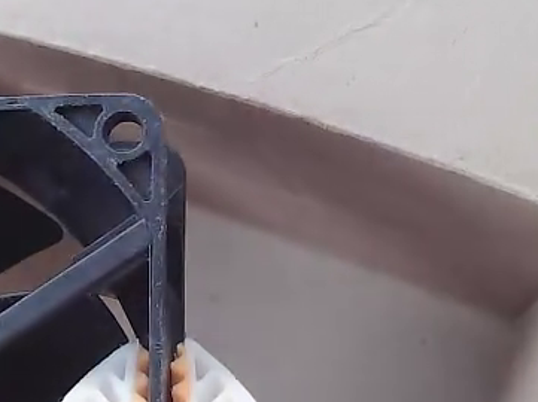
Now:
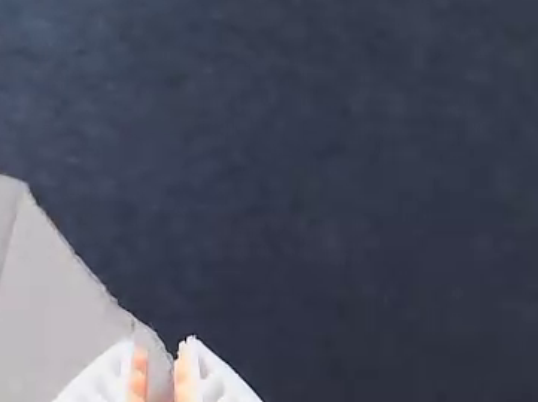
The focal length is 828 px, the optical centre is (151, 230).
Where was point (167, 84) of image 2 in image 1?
out of view
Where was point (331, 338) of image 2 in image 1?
out of view
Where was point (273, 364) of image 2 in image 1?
out of view
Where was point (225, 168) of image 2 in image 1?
out of view
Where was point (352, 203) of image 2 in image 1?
out of view
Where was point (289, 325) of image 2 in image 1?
out of view
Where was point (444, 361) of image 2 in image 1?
out of view
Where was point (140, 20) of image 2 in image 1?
out of view
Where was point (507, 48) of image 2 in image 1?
out of view
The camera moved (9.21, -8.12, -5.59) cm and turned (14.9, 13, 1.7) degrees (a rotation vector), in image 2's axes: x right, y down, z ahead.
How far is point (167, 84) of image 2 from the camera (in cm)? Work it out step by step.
Match in image 1: out of view, so can't triangulate
Estimated depth ~ 36.1 cm
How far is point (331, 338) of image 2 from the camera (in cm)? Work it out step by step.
Match in image 1: out of view, so can't triangulate
Estimated depth ~ 29.3 cm
